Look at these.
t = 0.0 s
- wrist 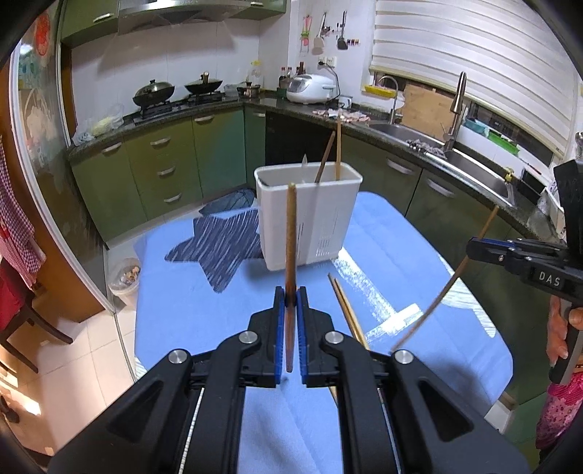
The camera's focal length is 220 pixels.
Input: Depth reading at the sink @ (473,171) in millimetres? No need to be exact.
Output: 690mm, roughly.
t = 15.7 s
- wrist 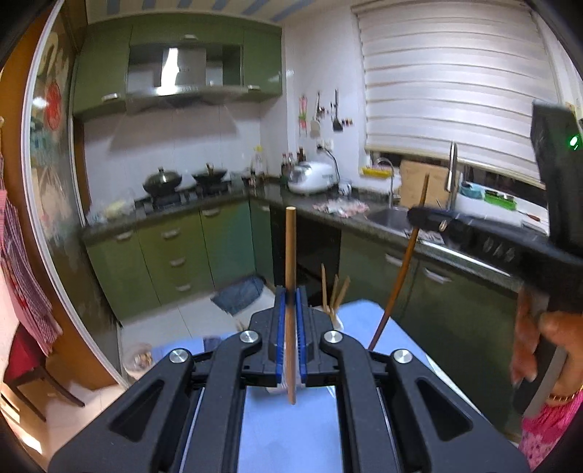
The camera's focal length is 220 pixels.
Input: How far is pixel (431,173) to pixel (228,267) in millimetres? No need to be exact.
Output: Straight line: 1621mm.
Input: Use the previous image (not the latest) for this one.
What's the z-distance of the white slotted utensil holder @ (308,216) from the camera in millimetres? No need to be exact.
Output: 308mm from the camera.
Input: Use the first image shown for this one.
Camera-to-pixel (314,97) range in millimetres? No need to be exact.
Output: 1235mm from the camera.
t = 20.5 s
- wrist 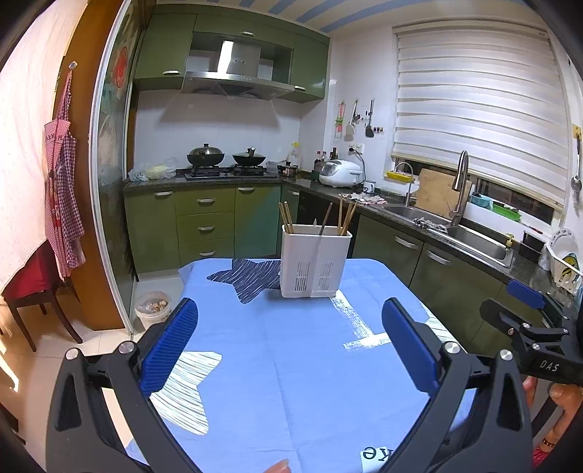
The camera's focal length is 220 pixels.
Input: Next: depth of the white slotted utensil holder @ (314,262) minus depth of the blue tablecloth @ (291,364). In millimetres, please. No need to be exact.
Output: 142mm behind.
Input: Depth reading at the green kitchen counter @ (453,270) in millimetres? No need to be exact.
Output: I'd estimate 722mm.
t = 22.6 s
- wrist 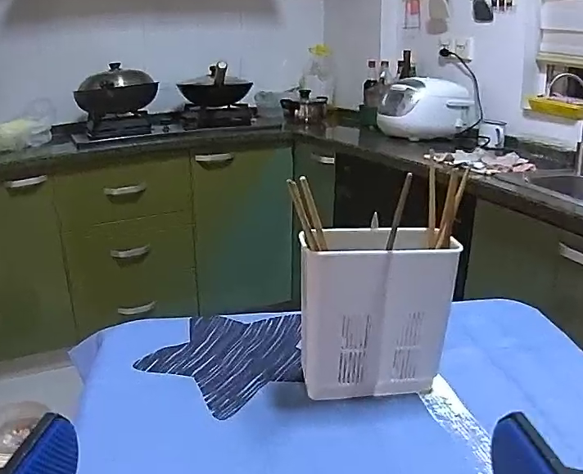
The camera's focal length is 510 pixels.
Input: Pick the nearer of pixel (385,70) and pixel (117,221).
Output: I'd say pixel (117,221).
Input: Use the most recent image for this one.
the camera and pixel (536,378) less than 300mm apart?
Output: no
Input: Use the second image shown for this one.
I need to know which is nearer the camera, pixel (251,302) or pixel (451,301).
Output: Pixel (451,301) is closest.
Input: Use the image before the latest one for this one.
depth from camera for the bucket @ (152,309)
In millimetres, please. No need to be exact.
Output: Approximately 1124mm.
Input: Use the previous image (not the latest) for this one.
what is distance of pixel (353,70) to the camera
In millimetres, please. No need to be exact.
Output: Maybe 1612mm.
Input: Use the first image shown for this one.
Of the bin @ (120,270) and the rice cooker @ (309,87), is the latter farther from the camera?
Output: yes
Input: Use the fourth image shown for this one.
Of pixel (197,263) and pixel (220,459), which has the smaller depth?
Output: I'd say pixel (220,459).
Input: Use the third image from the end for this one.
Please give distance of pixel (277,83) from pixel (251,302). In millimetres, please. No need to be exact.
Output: Close to 1892mm.
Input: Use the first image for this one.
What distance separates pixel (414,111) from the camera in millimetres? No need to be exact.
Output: Roughly 999mm.
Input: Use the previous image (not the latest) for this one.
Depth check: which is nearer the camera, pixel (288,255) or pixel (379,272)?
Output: It looks like pixel (288,255) is nearer.
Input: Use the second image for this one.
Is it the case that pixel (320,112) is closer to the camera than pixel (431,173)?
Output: no
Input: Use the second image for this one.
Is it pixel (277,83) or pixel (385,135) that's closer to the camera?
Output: Pretty sure it's pixel (385,135).
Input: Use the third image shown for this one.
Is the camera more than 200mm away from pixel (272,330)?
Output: yes
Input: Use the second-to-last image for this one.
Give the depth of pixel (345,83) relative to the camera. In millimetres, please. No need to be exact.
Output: It's 1731mm away.
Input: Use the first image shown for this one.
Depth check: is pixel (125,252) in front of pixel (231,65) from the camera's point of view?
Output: yes
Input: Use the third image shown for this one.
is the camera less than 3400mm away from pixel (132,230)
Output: yes
